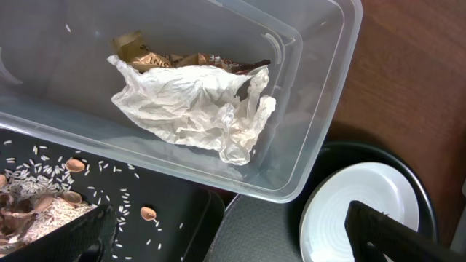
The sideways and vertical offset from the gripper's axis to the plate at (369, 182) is 8in to the right and 6in down.
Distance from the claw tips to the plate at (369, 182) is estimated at 12in.
